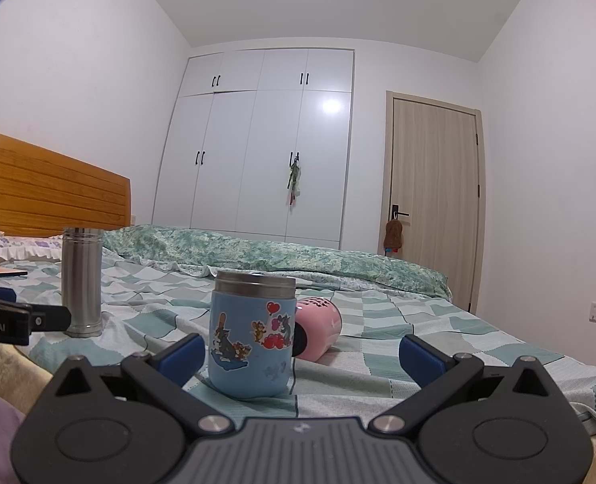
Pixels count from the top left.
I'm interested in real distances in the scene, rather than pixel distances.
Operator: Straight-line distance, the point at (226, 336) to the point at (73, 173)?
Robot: roughly 1.91m
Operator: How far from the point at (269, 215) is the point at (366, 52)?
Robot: roughly 1.84m
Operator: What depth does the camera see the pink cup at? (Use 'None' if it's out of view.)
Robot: roughly 0.35m
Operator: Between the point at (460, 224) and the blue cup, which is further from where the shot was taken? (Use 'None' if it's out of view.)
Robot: the point at (460, 224)
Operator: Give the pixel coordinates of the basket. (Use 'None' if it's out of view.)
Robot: None
